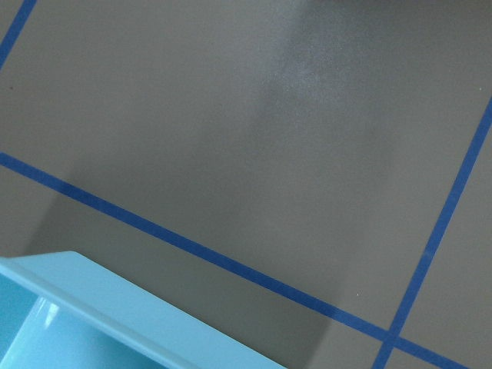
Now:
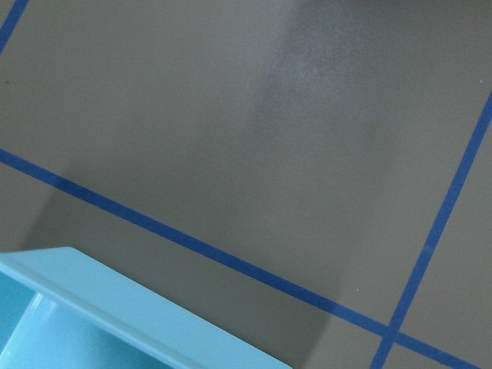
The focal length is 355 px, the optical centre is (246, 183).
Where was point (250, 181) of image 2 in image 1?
[251, 186]
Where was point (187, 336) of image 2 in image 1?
[189, 340]
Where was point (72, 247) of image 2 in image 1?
[75, 252]
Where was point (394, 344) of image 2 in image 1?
[394, 348]
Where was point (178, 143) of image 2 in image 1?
[181, 148]
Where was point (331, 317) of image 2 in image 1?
[332, 321]
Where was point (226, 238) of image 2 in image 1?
[228, 243]
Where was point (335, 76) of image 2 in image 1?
[336, 83]
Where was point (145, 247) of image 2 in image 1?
[148, 251]
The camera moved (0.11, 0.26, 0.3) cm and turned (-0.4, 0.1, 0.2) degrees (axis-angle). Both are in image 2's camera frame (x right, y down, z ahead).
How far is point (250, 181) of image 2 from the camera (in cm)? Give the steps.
Same point in image 1: (251, 186)
Lens distortion: small
With the camera's turn undone = (251, 186) rotated by (0.4, -0.1, -0.2) degrees = (250, 184)
Parallax in y = 184 - 181 = 3 px, too small to triangulate
Depth by eye ≈ 29.5 cm
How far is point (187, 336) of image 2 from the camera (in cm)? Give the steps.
Same point in image 1: (189, 340)
Lens distortion: small
With the camera's turn undone = (189, 340) rotated by (0.4, -0.1, -0.2) degrees = (189, 337)
Parallax in x = 189 - 187 = 2 px, too small to triangulate
Depth by eye ≈ 23.5 cm
